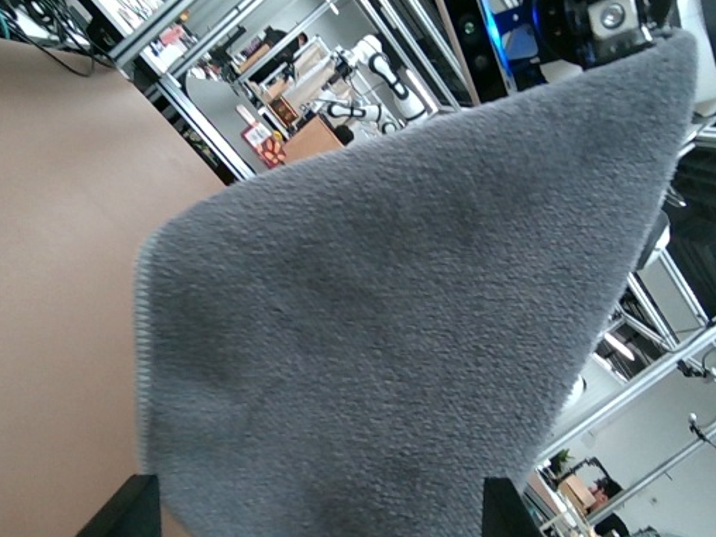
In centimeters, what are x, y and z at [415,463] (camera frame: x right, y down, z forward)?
(2.0, 6.9, 19.2)

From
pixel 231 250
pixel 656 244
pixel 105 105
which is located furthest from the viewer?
pixel 105 105

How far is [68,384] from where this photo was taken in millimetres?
470

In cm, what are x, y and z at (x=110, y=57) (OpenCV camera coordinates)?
(-63.7, -54.4, 141.1)

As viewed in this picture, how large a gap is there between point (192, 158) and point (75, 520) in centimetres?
116.5

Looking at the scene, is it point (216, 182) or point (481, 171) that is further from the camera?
point (216, 182)

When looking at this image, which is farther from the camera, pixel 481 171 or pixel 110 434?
pixel 110 434

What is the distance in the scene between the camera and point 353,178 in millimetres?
185

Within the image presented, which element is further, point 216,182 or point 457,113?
point 216,182

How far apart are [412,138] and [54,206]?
0.616m

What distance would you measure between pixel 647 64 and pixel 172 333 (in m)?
0.190

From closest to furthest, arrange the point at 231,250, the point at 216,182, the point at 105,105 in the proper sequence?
the point at 231,250, the point at 105,105, the point at 216,182

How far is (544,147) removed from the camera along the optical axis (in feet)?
0.621

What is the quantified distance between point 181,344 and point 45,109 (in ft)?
2.733

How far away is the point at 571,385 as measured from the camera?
192 mm

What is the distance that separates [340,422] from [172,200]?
949 millimetres

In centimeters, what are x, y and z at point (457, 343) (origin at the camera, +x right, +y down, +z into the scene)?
(3.5, 2.6, 19.3)

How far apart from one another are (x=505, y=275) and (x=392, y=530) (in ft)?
0.324

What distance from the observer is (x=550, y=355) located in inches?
7.56

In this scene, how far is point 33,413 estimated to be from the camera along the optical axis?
416 millimetres

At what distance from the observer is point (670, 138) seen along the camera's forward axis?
0.192m

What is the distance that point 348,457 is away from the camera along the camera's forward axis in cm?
19.2

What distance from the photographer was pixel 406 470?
19.2 cm
